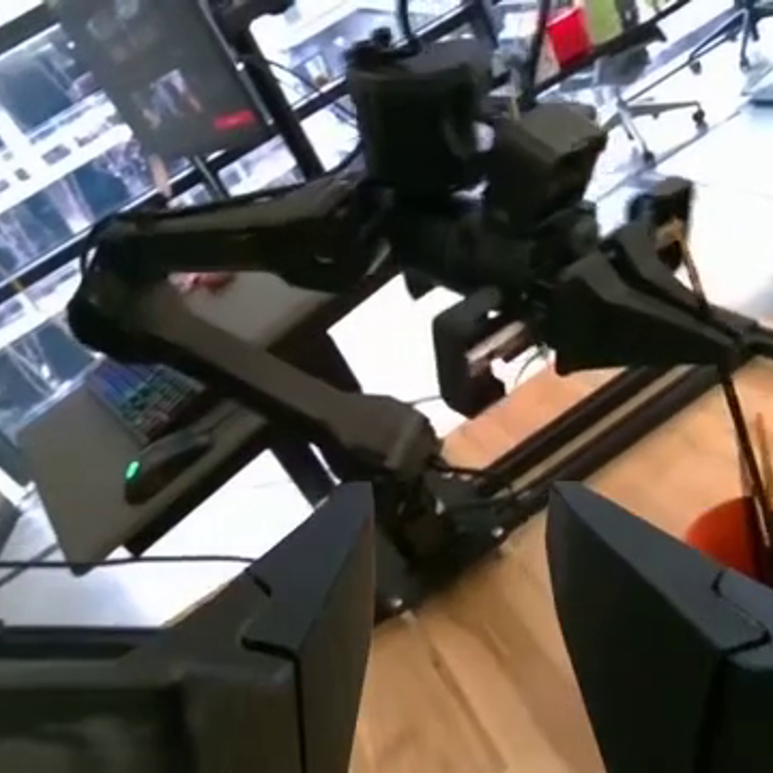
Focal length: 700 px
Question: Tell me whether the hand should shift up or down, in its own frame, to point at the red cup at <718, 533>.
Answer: Move the gripper down.

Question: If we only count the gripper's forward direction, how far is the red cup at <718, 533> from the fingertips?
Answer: 25.2 cm in the pointing direction.

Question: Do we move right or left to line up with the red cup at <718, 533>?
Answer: Looks like right.

